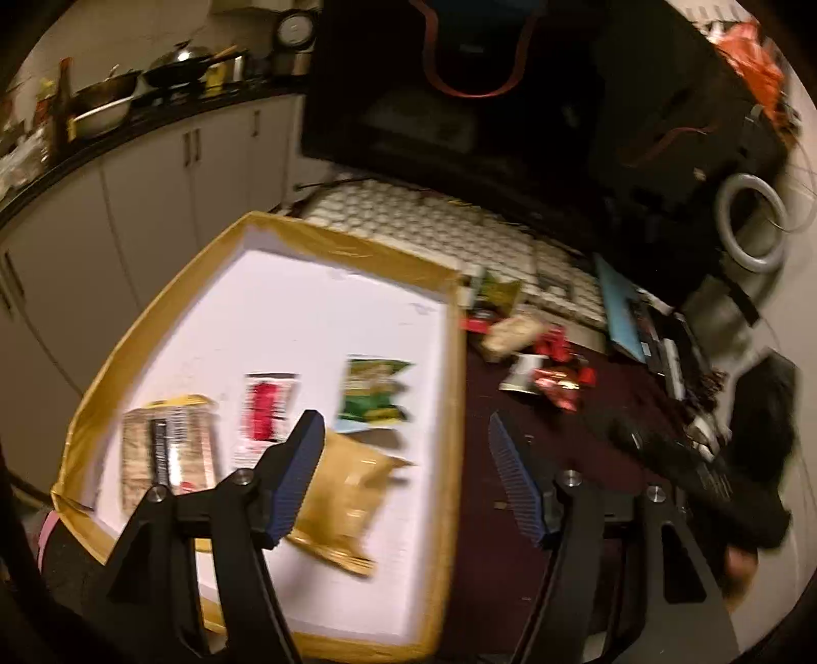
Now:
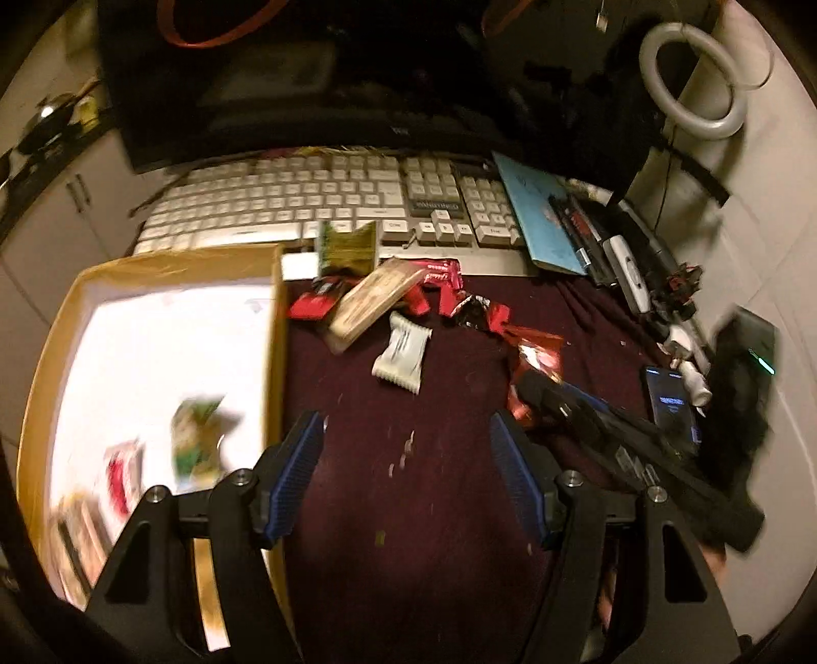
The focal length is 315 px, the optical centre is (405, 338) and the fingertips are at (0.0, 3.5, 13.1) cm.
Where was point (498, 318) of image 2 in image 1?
[586, 376]
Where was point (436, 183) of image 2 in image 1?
[555, 265]
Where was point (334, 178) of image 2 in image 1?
[485, 235]
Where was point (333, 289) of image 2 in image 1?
[488, 318]
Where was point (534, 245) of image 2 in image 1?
[614, 331]
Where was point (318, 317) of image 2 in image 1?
[479, 333]
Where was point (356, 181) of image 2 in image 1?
[499, 243]
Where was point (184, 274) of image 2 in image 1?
[359, 260]
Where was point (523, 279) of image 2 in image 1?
[602, 355]
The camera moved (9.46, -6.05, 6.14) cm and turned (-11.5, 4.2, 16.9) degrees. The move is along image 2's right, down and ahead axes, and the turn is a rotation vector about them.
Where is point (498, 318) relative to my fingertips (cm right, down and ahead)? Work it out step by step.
Match in image 1: (586, 376)
Lens distortion: too large to triangulate
Depth by eye ≈ 24.6 cm
Right of the camera ≈ 7.5 cm
Down from the camera ≈ -1.6 cm
From the fingertips = (right, down, depth) - fingertips = (7.5, -1.6, 24.6) - (0.0, 3.5, 13.1) = (7.5, -5.1, 11.5) cm
Between the fingers? no
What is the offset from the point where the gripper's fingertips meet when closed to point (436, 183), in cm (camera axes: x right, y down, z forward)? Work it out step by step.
Match in image 1: (555, 265)
Lens distortion: too large to triangulate
Depth by eye ≈ 30.7 cm
Right of the camera ≈ 3.3 cm
Down from the camera ≈ -16.6 cm
From the fingertips = (right, down, depth) - fingertips = (3.3, -16.6, 30.7) - (0.0, 3.5, 13.1) = (3.3, -20.1, 17.6) cm
Between the fingers? no
